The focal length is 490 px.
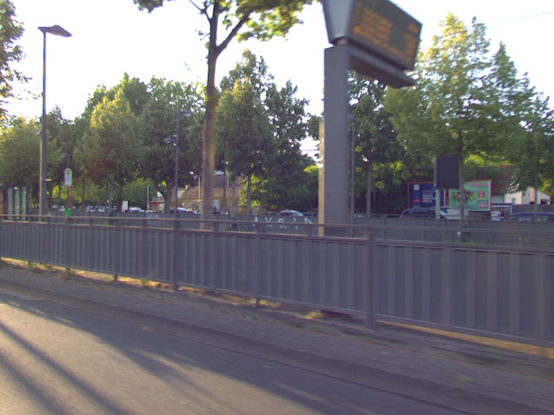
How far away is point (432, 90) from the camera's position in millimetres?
15435

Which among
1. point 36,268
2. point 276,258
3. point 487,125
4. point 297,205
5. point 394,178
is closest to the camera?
point 276,258

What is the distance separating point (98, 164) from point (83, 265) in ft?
69.1

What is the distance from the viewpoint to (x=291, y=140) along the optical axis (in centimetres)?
3551

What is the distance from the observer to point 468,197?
46444mm

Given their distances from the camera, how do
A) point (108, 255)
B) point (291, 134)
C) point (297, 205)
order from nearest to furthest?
point (108, 255)
point (291, 134)
point (297, 205)

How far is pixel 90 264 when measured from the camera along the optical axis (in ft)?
25.3

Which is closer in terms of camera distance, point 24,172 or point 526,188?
point 526,188

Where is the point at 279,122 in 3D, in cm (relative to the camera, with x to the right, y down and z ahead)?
(16, -604, 3582)

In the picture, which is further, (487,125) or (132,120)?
(132,120)

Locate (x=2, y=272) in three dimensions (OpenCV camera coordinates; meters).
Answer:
(-5.16, 1.20, 8.98)

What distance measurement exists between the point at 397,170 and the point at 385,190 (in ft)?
8.26

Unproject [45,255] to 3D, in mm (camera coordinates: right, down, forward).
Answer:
(-4246, 848, 8810)

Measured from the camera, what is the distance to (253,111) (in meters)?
21.9

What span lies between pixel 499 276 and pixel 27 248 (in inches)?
326

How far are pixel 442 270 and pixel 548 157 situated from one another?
24444 millimetres

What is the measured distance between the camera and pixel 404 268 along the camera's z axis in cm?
453

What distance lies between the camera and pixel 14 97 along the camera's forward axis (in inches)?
541

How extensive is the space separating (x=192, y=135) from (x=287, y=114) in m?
7.67

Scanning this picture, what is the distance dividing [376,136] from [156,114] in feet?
68.8

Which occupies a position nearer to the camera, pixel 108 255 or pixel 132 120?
pixel 108 255

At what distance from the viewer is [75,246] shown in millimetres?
8069

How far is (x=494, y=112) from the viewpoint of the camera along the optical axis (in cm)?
1405
